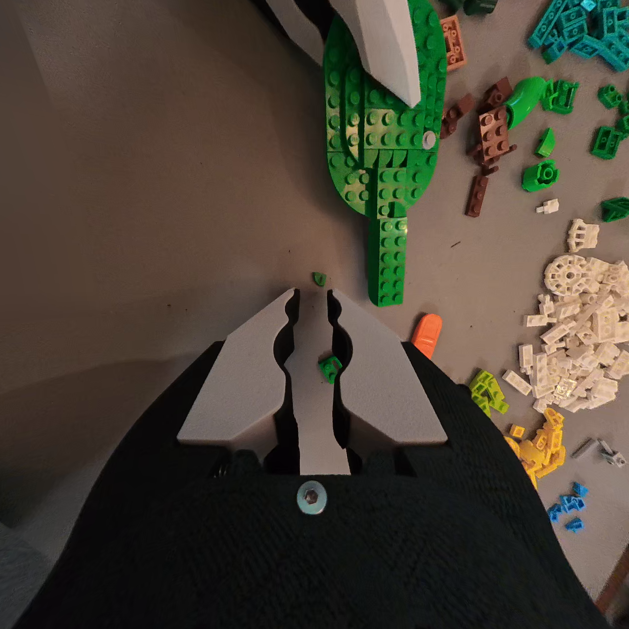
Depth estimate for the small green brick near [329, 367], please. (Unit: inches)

6.6in

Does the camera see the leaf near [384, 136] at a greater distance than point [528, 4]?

No

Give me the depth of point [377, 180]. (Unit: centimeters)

13.2cm

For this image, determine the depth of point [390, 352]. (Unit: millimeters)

91mm

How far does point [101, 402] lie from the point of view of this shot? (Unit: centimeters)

15.2cm

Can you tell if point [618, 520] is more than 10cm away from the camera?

Yes

